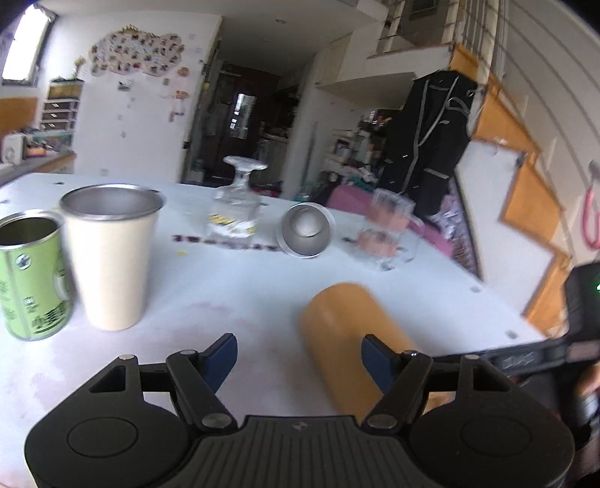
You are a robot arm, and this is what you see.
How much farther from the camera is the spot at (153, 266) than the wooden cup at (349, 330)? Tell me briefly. Just about 100 mm.
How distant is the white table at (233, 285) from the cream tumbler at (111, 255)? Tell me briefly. Just about 162 mm.
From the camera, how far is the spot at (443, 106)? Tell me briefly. Estimated at 865 mm.
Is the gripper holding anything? Nothing, its fingers look open
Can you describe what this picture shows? A black gripper with blue inner pads reaches over a white table holding several cups and glasses, with a wooden staircase and a cluttered room behind.
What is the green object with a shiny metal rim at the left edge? A green cup or can
